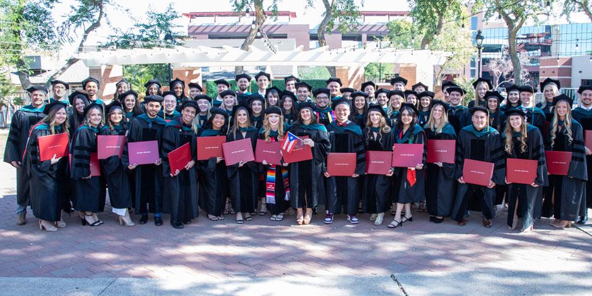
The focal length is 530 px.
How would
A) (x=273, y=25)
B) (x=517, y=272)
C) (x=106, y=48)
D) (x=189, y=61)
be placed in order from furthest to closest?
1. (x=273, y=25)
2. (x=106, y=48)
3. (x=189, y=61)
4. (x=517, y=272)

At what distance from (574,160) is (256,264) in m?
4.49

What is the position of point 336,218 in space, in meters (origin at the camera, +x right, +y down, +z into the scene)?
(0.61, 1.07, 7.93)

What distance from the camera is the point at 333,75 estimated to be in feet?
81.8

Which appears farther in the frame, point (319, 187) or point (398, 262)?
point (319, 187)

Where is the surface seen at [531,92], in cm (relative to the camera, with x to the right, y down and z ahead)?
(351, -82, 774)

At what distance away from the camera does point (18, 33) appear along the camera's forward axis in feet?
92.7

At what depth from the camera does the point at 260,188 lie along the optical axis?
821 centimetres

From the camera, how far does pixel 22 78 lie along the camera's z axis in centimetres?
2953

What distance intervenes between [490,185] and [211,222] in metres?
4.00

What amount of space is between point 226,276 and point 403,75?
21103 mm

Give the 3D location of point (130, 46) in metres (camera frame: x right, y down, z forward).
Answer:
(-9.20, -5.68, 29.44)

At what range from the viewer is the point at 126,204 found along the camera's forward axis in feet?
24.9

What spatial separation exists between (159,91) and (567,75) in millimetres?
66950

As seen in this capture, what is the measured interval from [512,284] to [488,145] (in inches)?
99.0

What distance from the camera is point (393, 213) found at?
26.2 feet

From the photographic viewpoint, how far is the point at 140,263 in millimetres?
5986

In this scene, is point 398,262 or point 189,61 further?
point 189,61

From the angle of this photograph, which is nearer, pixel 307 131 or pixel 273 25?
pixel 307 131

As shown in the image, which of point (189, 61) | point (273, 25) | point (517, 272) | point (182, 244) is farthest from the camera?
point (273, 25)

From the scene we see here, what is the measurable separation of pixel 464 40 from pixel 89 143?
45.7 m

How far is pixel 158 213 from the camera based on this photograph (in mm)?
7662

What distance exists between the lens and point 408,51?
23200 mm
